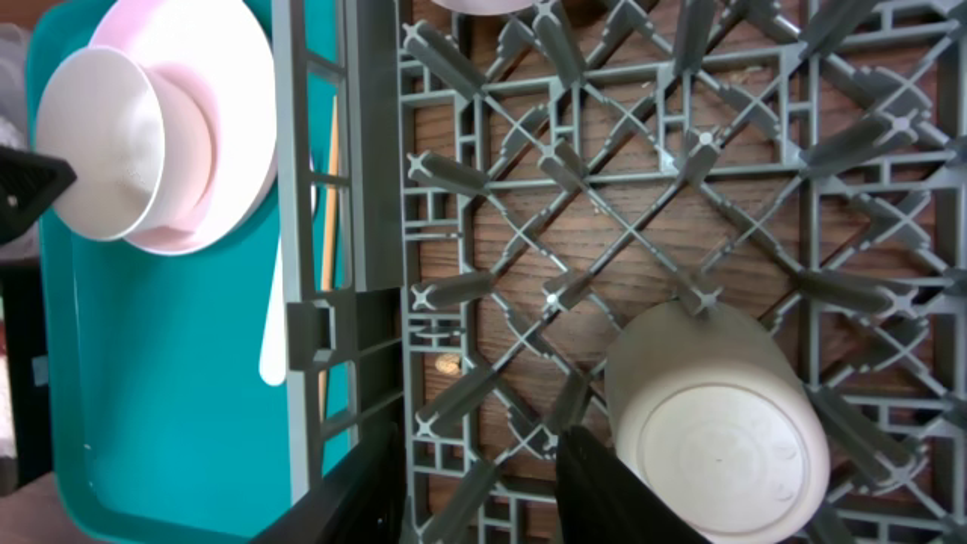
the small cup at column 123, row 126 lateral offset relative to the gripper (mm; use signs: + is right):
-260
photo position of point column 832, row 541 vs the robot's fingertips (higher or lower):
lower
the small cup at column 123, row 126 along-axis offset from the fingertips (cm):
29
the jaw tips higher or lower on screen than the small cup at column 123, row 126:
lower
